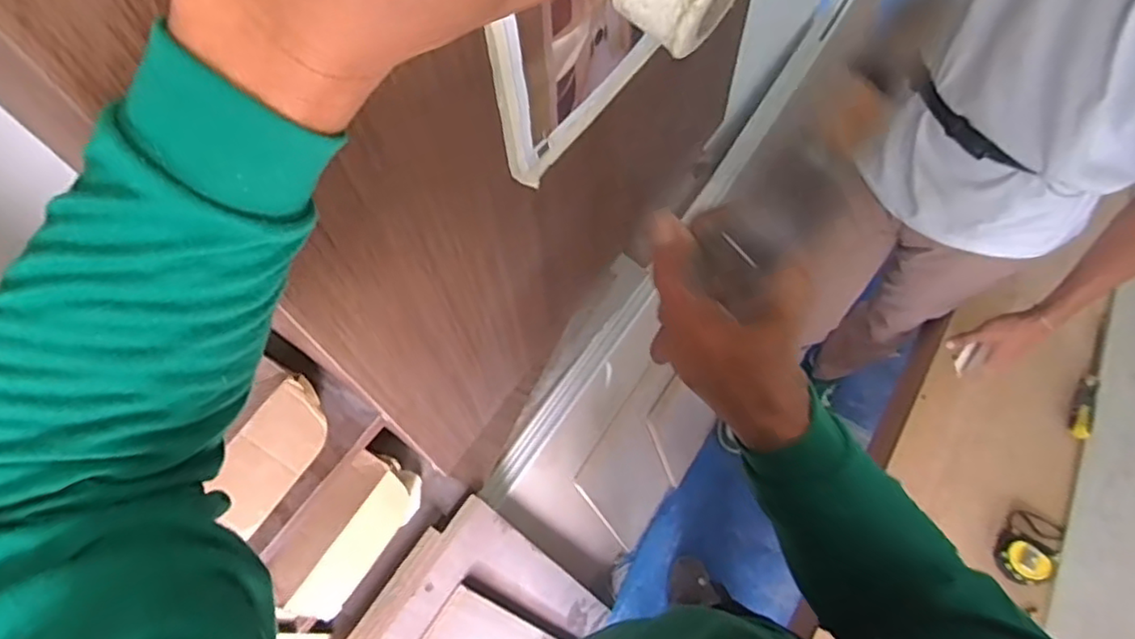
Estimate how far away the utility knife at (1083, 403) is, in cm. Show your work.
Edge pixels: (1088, 374), (1078, 440)
Actual size across the line of sight ≈ 10.9 cm
Size in pixels = √((1088 − 1078)² + (440 − 374)²) = 67 px
Focal length ≈ 630 px
Distance from the camera = focal length × actual size / size in pixels = 630 × 10.9 / 67 = 102.5 cm
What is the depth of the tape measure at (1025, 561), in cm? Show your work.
Edge pixels: (994, 558), (1056, 558)
Actual size across the line of sight ≈ 9.0 cm
Size in pixels = 1056 − 994 = 62 px
Distance from the camera = focal length × actual size / size in pixels = 630 × 9.0 / 62 = 91.5 cm
